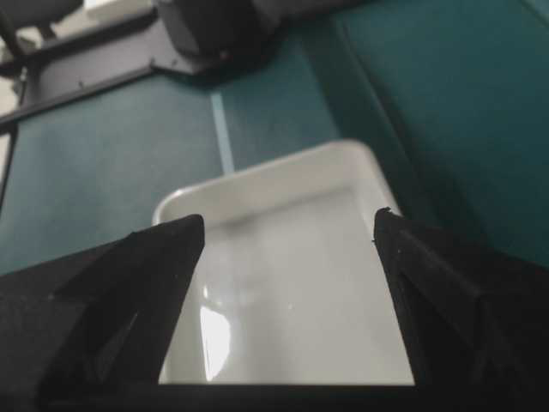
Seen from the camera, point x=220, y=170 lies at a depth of sixty-two centimetres.
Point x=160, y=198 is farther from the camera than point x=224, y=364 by fifteen centimetres.
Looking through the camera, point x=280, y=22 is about seventy-six centimetres away.
